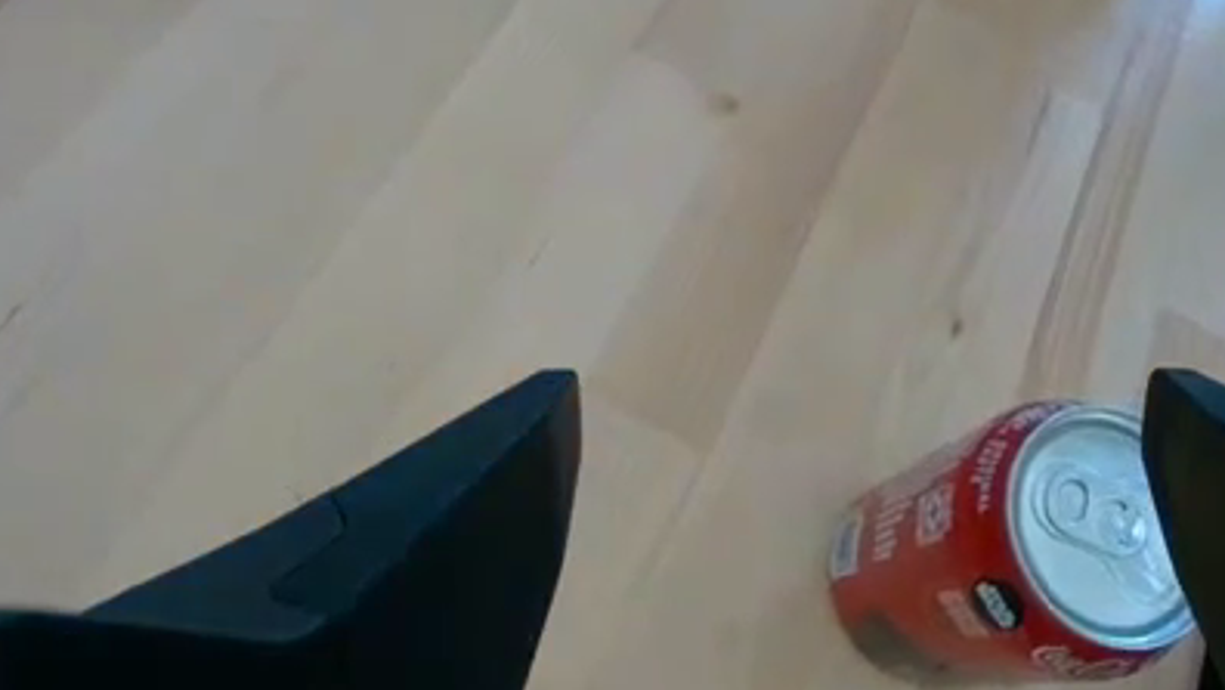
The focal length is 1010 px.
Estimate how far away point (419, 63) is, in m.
0.365
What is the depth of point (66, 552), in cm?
27.6
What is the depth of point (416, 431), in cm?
31.3
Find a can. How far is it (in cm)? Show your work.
Location: (1003, 583)
Endpoints: (966, 437), (1030, 679)
Size in the image = √((1030 - 966)² + (679 - 437)²) = 250 px
Physical size ≈ 5.7 cm
Depth = focal length × physical size / size in the image = 1010 × 5.7 / 250 = 23.0 cm
